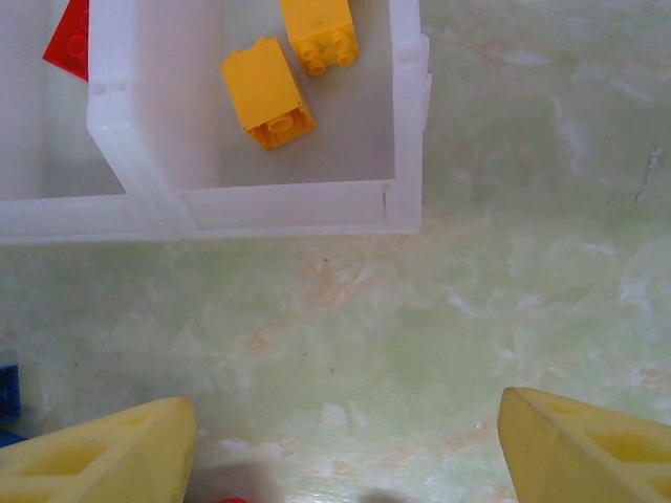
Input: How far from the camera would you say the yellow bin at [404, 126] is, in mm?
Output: 147 mm
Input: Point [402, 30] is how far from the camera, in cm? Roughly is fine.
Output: 14 cm
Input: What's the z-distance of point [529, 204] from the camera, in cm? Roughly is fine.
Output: 20 cm
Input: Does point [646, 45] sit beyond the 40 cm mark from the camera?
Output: no
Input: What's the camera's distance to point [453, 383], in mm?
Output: 204 mm
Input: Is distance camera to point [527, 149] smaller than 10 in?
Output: yes
